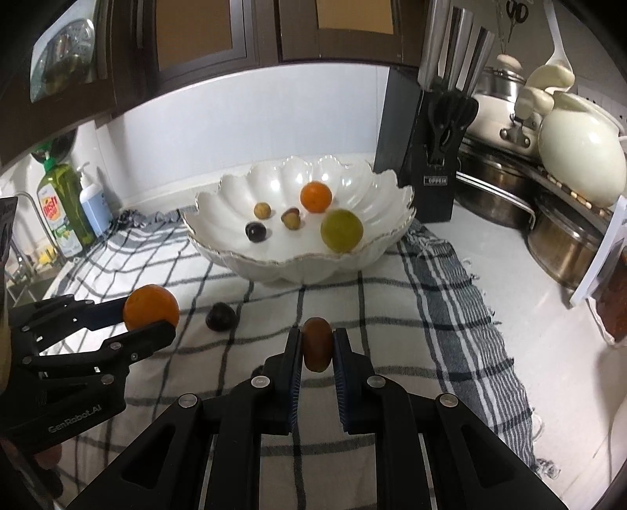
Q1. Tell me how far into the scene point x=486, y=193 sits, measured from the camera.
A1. 32.4 centimetres

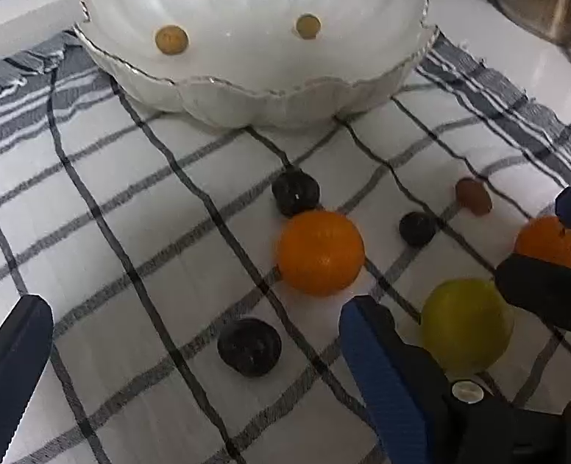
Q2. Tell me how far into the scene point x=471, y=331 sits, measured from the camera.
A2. 19.2 centimetres

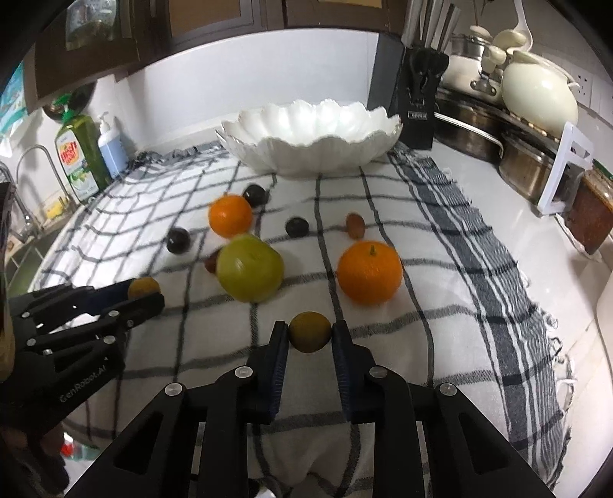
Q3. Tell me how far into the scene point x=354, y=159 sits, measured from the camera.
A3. 26.3 centimetres

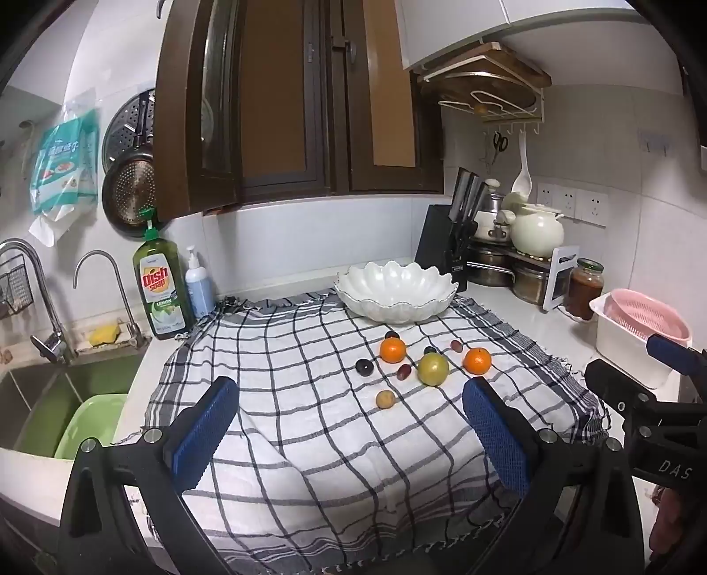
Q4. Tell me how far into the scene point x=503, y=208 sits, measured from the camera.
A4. 65.0 centimetres

